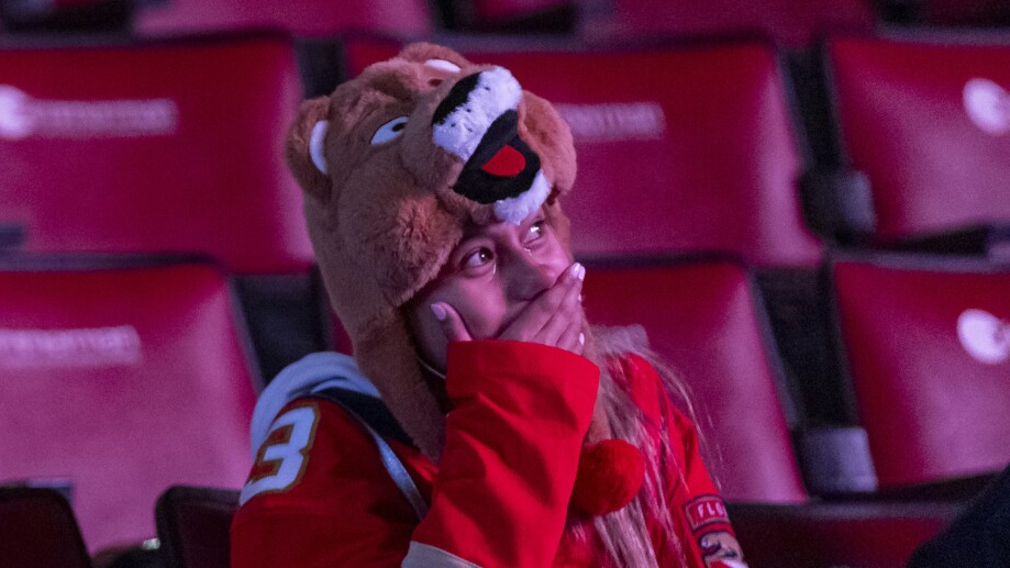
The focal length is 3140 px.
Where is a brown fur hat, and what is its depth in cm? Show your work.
Location: (419, 196)
Endpoints: (365, 372), (459, 56)
Size in the image = √((459 − 365)² + (372 − 56)²) = 330 px
Real size ≈ 32.2 cm
Distance = focal length × real size ÷ size in the image = 3140 × 32.2 ÷ 330 = 306.4 cm
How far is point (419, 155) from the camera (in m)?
3.00
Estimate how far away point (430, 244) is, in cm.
301.2
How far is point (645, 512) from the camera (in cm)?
320.1
